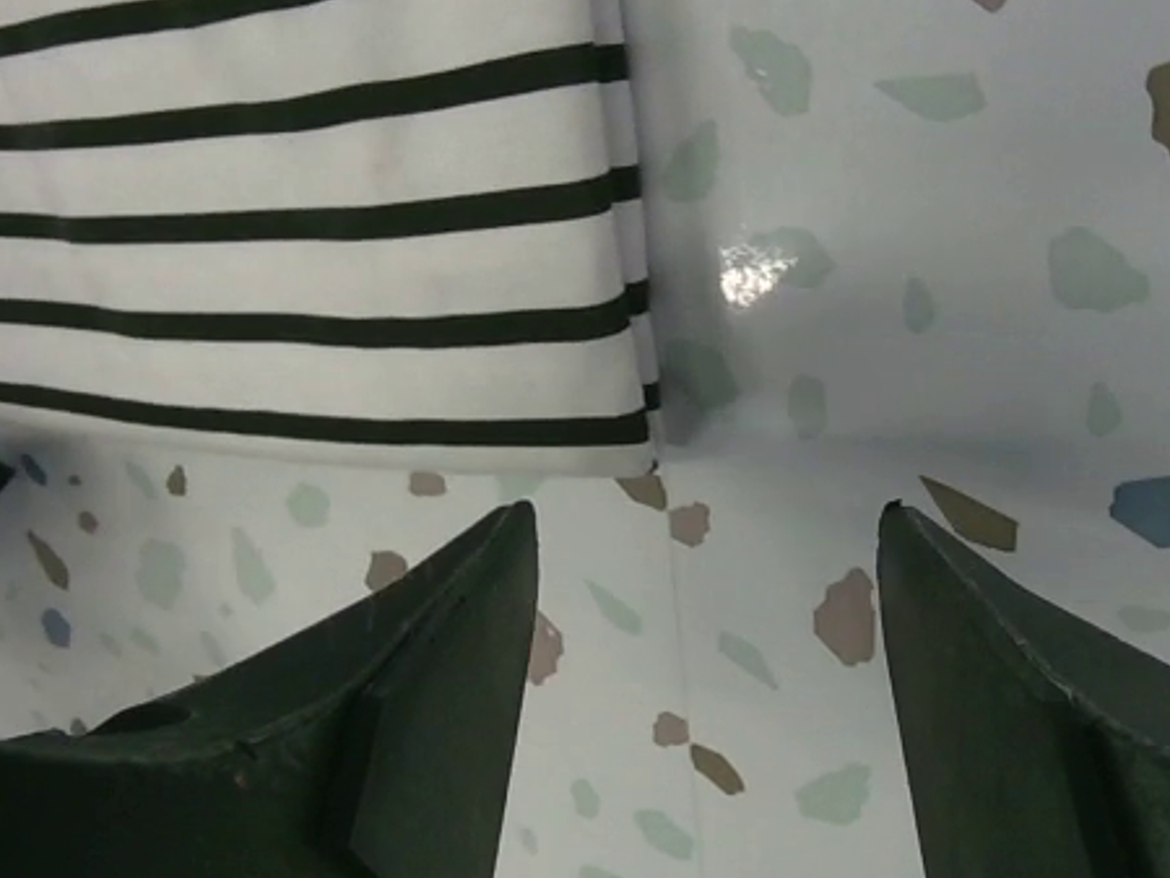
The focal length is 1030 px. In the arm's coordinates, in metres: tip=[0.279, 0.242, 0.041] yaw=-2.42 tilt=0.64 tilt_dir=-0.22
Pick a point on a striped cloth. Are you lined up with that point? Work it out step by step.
Striped cloth: at (253, 144)
Going straight down, the gripper lands at: (783, 448)
Gap right in the image ≈ -0.091 m
Gap up in the image ≈ 0.049 m
Image right, in the arm's axes = (cos(yaw), sin(yaw)) = (cos(-2.42), sin(-2.42)) = (-0.751, -0.661)
Image up, in the arm's axes = (-sin(yaw), cos(yaw)) = (0.661, -0.751)
Move = gap right × image right + gap up × image up = -0.091 × (-0.751, -0.661) + 0.049 × (0.661, -0.751) = (0.101, 0.023) m
New position = tip + move = (0.279, 0.242) + (0.101, 0.023) = (0.380, 0.265) m
Distance to move = √(0.101² + 0.023²) = 0.104 m
Lined up (within 0.02 m)? 0.104 ≥ 0.02, so no
